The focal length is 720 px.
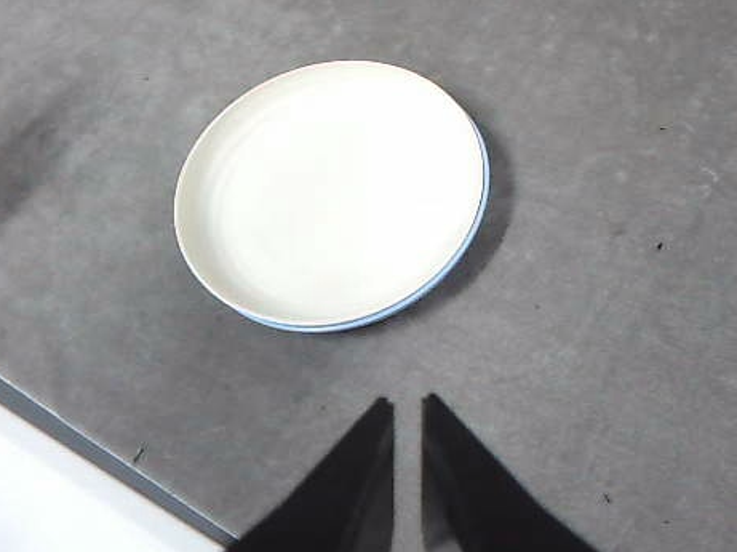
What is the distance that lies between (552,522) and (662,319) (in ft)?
1.114

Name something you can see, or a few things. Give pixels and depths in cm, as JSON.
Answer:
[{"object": "blue plate", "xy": [480, 208], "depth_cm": 42.5}, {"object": "desk", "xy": [680, 268], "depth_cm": 40.3}, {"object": "white plate", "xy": [331, 191], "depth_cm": 48.7}]

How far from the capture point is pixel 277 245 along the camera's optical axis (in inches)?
18.70

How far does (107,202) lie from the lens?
1.807 feet

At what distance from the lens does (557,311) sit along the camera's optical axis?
0.409 meters

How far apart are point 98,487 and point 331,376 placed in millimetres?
151

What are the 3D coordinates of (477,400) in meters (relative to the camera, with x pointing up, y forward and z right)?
(-0.069, 0.398, 0.060)

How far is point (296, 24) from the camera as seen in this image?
0.594m

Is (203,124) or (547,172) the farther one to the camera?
(203,124)

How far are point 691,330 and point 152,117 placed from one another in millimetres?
429

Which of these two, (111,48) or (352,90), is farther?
(111,48)

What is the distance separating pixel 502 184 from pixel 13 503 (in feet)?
1.167

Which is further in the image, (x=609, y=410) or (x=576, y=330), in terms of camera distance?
(x=576, y=330)

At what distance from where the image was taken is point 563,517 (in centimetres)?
36.0

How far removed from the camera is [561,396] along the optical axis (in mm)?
387

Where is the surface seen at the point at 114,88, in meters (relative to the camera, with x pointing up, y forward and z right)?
(0.157, 0.611, -0.212)

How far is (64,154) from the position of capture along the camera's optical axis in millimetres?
588

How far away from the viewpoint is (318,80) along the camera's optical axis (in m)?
0.517
